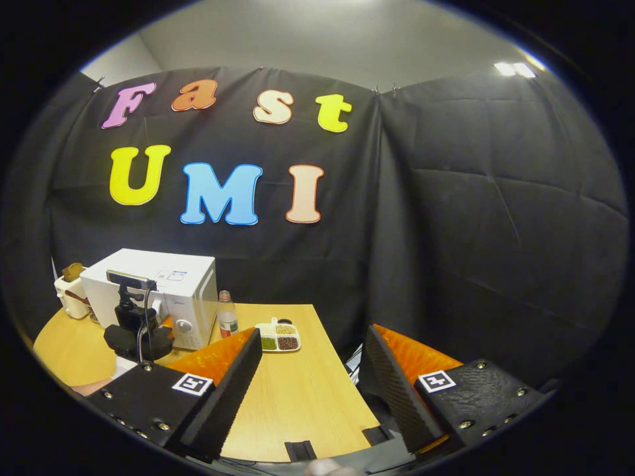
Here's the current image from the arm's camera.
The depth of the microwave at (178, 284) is 17.7 inches.
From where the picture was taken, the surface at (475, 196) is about 19.9 inches away.
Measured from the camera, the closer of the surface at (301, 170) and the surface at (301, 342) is the surface at (301, 342).
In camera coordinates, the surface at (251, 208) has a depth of 35.0 inches.
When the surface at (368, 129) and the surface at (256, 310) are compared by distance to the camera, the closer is the surface at (256, 310).
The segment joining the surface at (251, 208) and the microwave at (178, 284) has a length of 20.7 inches.
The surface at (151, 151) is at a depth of 25.9 inches.
